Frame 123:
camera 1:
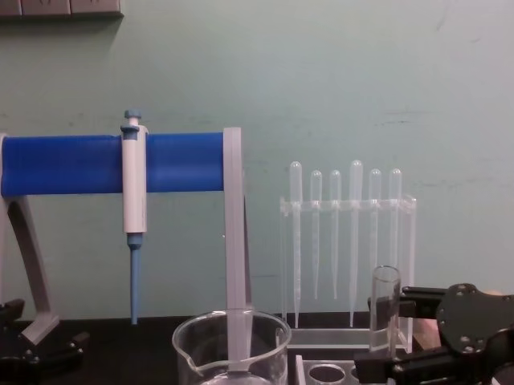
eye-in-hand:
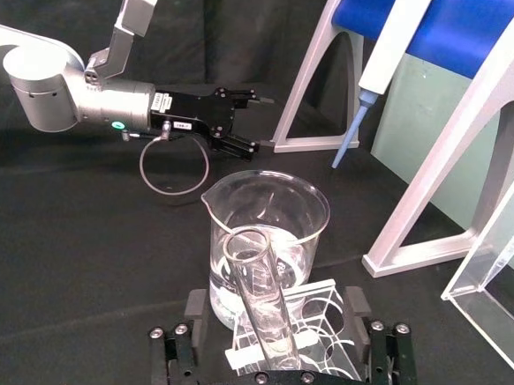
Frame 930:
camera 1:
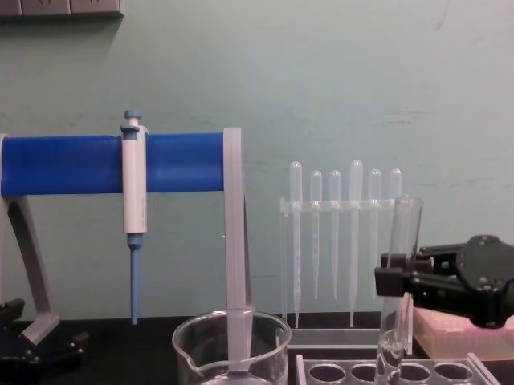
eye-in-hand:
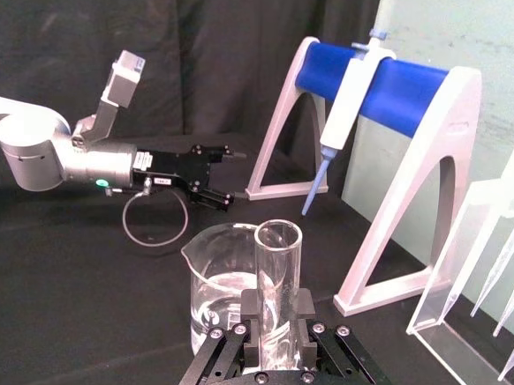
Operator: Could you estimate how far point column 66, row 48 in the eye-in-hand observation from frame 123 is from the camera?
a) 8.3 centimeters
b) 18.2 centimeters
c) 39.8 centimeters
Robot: c) 39.8 centimeters
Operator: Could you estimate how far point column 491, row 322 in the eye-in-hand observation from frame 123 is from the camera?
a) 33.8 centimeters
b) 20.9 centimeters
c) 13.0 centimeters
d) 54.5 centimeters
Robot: a) 33.8 centimeters
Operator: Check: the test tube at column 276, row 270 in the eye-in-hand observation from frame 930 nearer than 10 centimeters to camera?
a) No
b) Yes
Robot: a) No
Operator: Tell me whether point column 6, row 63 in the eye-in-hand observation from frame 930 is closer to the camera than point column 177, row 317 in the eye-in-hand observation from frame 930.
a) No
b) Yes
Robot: a) No
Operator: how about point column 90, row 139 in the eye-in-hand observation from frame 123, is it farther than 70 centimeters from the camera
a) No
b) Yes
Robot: a) No
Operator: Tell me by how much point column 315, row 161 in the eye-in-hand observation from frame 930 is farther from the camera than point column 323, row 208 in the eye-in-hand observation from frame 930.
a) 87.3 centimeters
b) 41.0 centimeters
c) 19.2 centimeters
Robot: b) 41.0 centimeters
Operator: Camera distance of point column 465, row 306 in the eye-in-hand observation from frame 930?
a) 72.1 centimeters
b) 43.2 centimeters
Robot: b) 43.2 centimeters
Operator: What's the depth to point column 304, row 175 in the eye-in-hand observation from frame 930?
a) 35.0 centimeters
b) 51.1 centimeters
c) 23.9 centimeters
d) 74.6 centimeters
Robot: d) 74.6 centimeters
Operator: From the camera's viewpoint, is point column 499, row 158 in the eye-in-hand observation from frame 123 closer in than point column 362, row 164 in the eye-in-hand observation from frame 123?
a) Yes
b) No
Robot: a) Yes
